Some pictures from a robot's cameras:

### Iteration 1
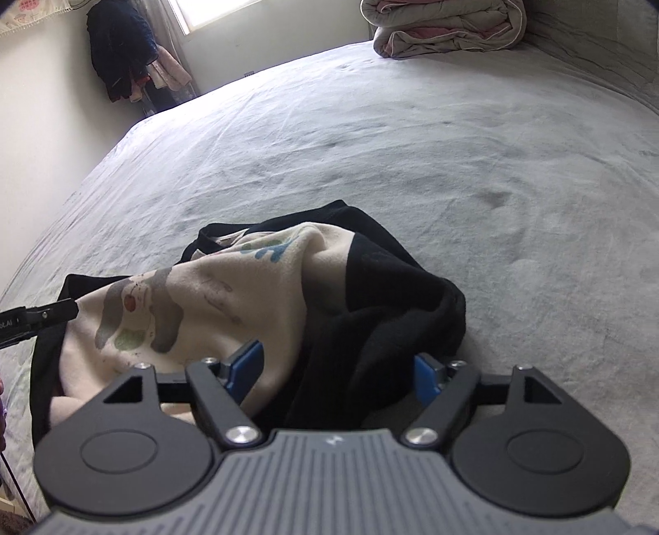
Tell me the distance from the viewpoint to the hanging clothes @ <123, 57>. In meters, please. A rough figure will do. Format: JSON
{"answer_m": 1.46}
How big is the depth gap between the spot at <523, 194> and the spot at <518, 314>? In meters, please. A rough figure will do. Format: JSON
{"answer_m": 0.07}

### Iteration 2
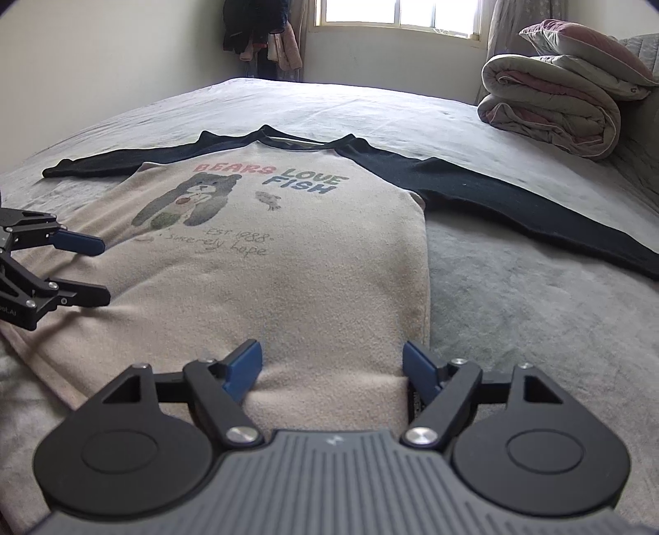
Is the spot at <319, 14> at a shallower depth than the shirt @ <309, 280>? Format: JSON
{"answer": false}
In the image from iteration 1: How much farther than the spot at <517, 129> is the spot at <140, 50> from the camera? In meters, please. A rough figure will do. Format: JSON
{"answer_m": 1.15}
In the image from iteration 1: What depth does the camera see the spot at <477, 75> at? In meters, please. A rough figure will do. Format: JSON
{"answer_m": 0.49}
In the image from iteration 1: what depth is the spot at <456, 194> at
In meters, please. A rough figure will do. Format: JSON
{"answer_m": 0.28}
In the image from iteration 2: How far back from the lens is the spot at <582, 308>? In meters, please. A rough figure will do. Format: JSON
{"answer_m": 0.19}
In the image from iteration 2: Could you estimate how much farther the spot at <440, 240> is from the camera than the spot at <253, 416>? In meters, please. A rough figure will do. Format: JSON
{"answer_m": 0.12}
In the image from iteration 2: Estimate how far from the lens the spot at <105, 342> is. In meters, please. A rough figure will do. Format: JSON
{"answer_m": 0.15}
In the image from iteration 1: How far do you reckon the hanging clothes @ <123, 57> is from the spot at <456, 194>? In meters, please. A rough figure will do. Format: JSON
{"answer_m": 2.60}
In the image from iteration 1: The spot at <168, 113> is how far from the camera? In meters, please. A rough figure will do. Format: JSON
{"answer_m": 1.29}
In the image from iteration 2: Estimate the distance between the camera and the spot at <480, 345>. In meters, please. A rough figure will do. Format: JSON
{"answer_m": 0.16}
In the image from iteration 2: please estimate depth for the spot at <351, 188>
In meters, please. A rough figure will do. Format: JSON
{"answer_m": 0.31}
